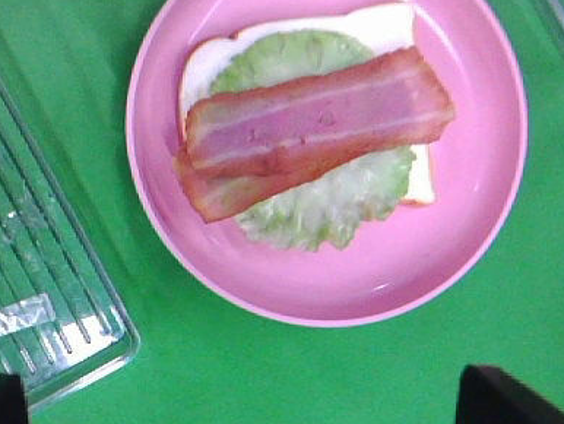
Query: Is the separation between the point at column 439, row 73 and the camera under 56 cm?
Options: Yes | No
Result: Yes
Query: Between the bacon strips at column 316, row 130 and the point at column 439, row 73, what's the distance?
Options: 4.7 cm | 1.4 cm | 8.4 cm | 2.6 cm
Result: 8.4 cm
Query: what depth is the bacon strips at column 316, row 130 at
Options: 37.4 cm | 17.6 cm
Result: 37.4 cm
